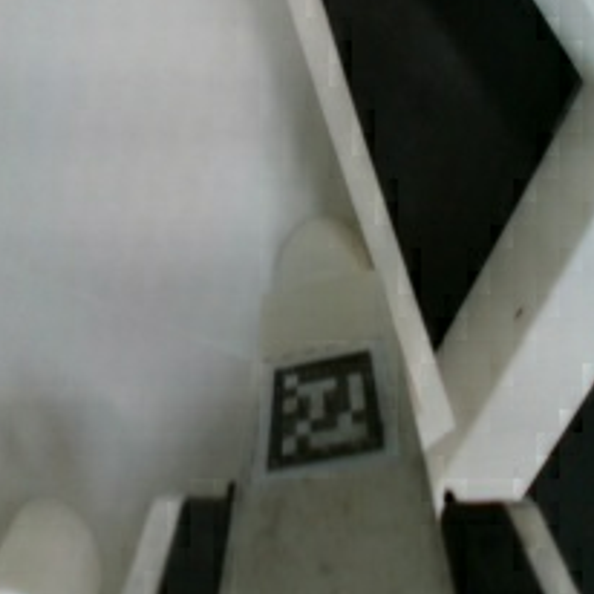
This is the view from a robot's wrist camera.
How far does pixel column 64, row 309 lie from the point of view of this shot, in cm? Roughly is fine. ~13 centimeters
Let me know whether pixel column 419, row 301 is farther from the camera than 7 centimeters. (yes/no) Yes
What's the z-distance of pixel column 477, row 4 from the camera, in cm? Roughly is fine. ~12 centimeters
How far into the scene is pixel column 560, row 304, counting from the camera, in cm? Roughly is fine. ~11 centimeters
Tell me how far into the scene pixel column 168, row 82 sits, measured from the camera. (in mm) ~118 millimeters
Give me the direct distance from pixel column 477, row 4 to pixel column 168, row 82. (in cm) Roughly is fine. ~8 centimeters
